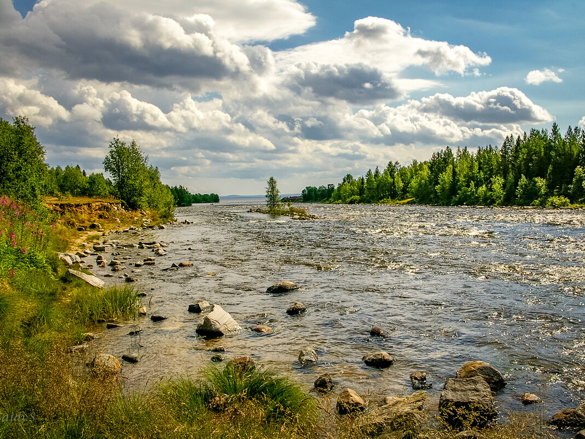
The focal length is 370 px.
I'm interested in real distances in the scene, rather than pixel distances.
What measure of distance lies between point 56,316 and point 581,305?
52.4 ft

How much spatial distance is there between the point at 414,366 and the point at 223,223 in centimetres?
5459

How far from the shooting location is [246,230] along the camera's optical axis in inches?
1814

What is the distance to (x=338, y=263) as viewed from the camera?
844 inches

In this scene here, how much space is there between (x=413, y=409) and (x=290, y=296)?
8.92 m

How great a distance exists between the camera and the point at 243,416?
489 cm

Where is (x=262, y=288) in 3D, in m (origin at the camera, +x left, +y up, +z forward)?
(1.28, -2.98, 15.83)

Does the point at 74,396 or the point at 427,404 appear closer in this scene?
the point at 74,396

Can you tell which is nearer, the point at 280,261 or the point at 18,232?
the point at 18,232

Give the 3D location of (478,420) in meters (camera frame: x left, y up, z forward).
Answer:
(-2.82, -3.04, 5.50)

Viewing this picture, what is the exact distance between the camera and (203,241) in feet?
113

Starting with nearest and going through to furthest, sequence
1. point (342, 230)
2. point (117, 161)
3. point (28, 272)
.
point (28, 272) < point (342, 230) < point (117, 161)

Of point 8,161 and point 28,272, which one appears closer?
point 28,272

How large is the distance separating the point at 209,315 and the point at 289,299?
4158 mm

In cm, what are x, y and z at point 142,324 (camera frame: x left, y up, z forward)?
(447, -313, 1115)

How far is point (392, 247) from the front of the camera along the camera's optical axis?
88.2 feet

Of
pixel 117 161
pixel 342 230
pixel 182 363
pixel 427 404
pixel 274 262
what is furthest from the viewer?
pixel 117 161

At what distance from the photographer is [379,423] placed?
209 inches

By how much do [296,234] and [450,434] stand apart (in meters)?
34.0

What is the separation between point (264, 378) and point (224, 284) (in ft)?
35.1

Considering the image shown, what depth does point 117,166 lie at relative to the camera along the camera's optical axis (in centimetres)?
5917

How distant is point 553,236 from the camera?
2937 cm

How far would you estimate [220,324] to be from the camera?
10313 millimetres
